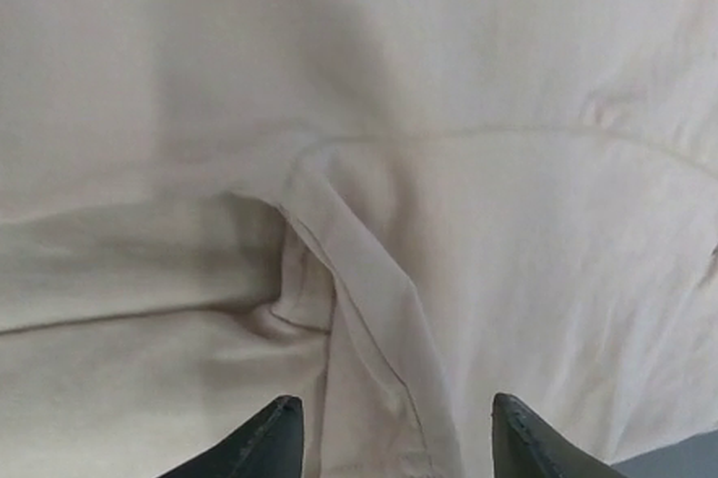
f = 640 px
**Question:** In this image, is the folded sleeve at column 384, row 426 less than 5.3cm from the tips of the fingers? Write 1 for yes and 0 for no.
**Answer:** 1

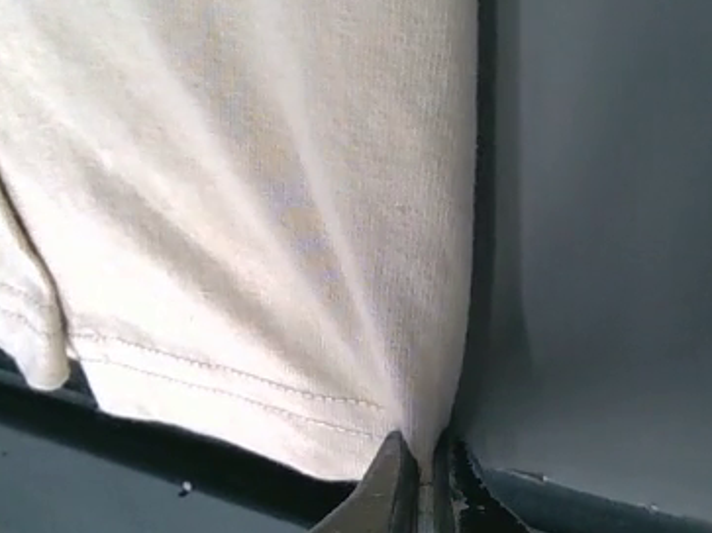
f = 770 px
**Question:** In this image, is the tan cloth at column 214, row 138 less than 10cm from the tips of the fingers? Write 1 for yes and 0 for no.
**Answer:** 1

